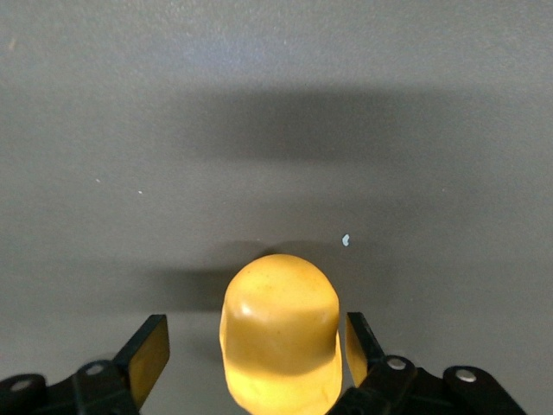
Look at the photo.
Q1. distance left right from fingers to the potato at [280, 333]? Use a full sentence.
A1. The lateral shift required before the jaws line up with the potato at [280, 333] is 1.1 centimeters to the right.

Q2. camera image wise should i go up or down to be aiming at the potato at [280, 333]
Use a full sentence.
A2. As shown by the wrist cam, the gripper reaches the potato at [280, 333] in aim by moving up.

